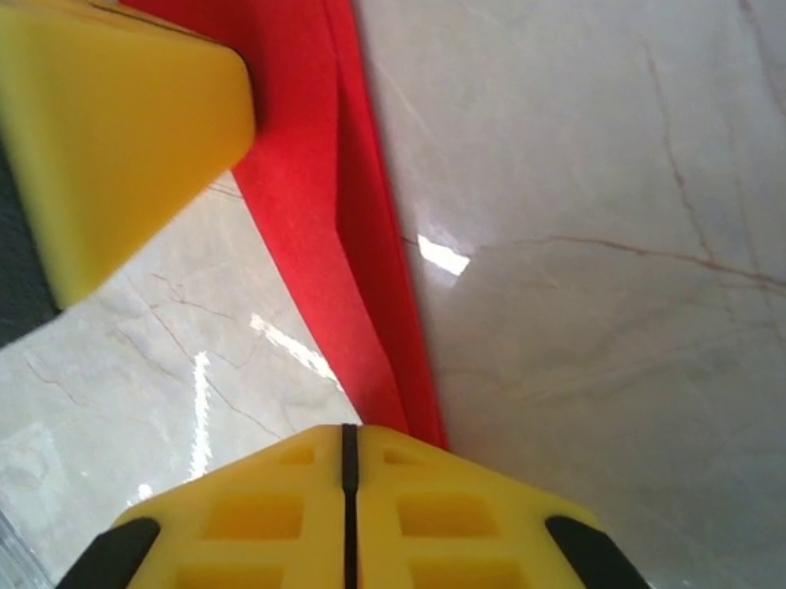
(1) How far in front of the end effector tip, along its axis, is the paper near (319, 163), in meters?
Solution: About 0.013m
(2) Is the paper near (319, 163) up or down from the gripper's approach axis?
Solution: Up
